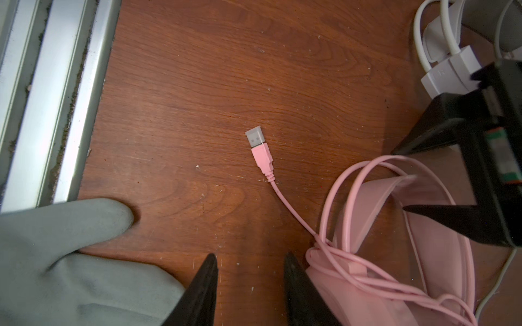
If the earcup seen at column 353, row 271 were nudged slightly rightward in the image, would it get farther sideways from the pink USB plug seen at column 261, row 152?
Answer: yes
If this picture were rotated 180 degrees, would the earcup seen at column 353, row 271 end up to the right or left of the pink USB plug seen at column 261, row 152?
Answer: left
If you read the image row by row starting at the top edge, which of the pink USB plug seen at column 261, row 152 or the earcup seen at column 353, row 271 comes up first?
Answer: the pink USB plug
